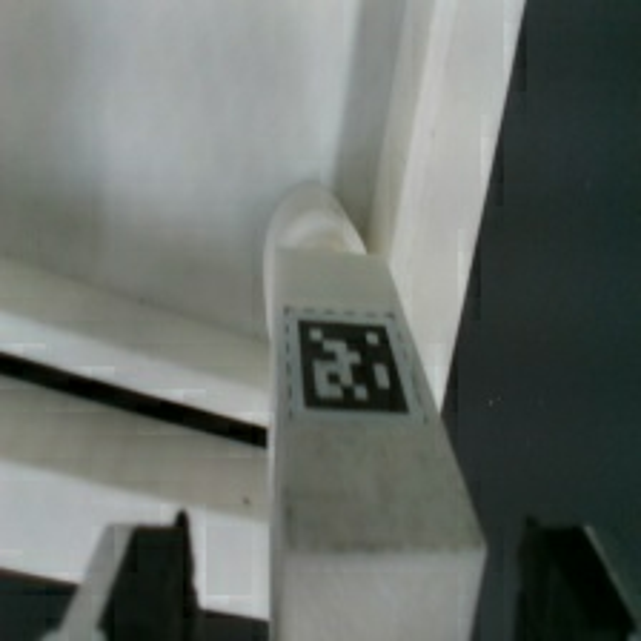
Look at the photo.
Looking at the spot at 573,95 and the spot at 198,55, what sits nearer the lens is the spot at 198,55.
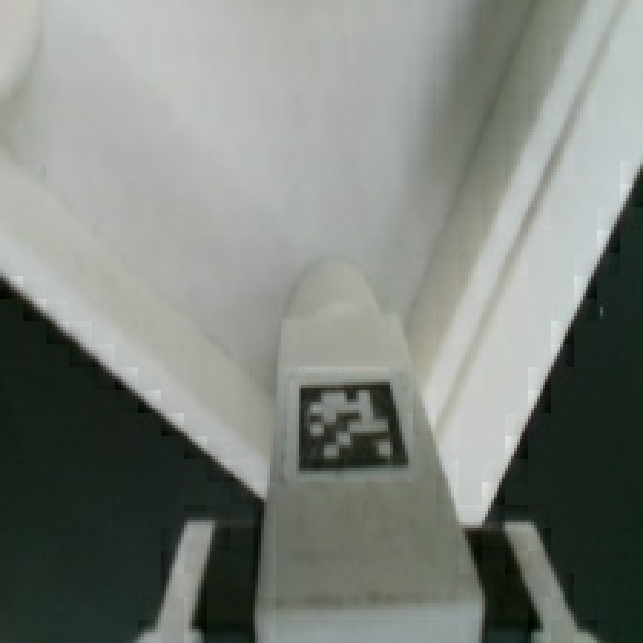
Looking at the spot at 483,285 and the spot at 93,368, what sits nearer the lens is the spot at 483,285.
